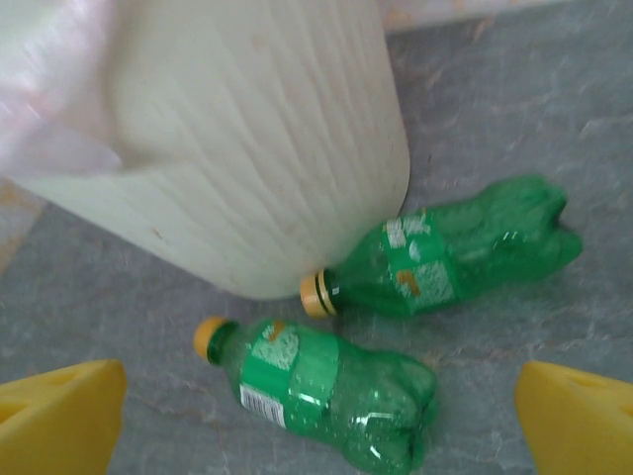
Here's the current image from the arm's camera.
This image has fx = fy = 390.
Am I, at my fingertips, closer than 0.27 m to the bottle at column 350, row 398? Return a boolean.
true

